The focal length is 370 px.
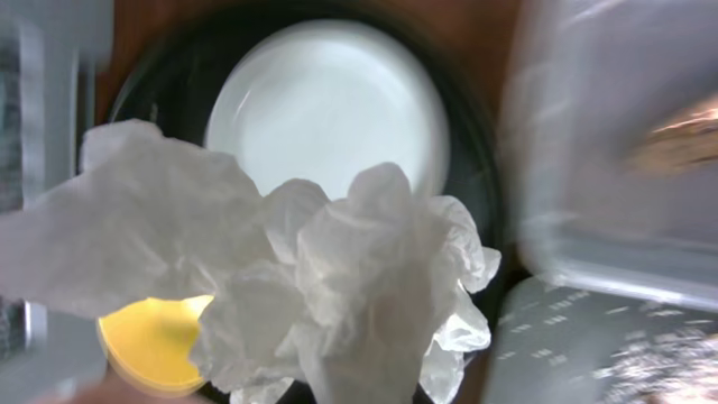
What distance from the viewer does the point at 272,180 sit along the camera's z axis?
11.79 inches

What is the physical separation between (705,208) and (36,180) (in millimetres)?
482

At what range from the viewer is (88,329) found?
0.344 m

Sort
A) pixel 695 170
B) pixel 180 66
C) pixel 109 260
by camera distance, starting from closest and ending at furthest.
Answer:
pixel 109 260 < pixel 695 170 < pixel 180 66

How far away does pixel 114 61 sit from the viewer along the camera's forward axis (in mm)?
315

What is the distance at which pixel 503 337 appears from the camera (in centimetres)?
27.4

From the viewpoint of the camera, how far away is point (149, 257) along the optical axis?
0.380 ft

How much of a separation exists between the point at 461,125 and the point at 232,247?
0.196m

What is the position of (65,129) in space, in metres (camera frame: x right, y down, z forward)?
(-0.237, -0.058, 0.295)

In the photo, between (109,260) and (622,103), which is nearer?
(109,260)

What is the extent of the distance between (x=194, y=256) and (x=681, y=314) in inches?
12.21

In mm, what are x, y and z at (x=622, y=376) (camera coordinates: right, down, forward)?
(193, 127, 261)

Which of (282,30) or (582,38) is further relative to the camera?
(282,30)

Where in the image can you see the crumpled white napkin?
(337, 279)

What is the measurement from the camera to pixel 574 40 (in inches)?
9.53

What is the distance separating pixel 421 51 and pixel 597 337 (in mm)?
242

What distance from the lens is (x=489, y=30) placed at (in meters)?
0.254

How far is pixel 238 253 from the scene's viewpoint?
0.122 meters
